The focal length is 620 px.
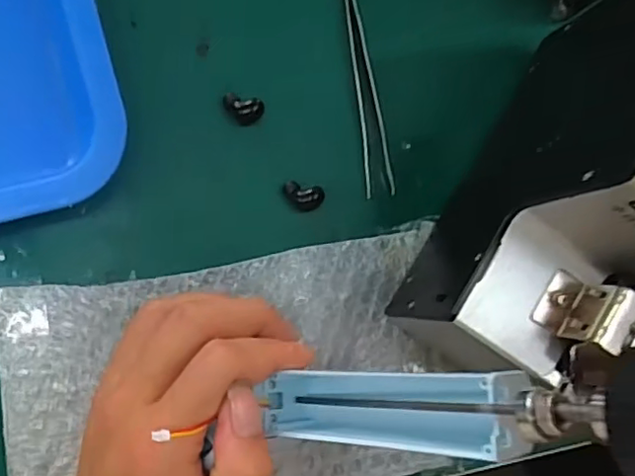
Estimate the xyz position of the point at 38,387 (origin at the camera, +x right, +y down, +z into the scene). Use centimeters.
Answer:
(-13.2, 7.1, 27.9)

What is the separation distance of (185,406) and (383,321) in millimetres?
142

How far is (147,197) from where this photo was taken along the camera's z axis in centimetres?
29.9

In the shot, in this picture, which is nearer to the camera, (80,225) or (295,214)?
(80,225)

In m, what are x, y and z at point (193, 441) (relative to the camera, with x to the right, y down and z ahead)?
(-0.045, 0.074, 0.220)

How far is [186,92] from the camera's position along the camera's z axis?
0.310 m

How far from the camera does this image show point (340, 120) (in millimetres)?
334

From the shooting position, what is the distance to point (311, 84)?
0.332 meters

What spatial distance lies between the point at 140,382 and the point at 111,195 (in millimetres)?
112

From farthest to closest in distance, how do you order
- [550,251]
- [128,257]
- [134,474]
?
[128,257] > [550,251] > [134,474]

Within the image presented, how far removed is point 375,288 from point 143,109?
0.150 meters

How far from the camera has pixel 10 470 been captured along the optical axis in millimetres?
272

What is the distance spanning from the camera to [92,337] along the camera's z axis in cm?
28.7

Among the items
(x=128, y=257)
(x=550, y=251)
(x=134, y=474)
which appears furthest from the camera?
(x=128, y=257)

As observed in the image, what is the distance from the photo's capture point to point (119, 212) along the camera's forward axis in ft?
0.974

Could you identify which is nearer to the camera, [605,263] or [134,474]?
[134,474]

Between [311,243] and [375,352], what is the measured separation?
0.066 metres

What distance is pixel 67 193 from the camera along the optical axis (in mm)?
264

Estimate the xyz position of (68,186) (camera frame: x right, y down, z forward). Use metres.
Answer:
(-0.109, -0.023, 0.264)

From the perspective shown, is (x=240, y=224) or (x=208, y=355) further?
(x=240, y=224)

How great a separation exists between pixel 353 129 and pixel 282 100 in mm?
40

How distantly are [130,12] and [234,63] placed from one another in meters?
0.058

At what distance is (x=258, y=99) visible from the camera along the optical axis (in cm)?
32.1
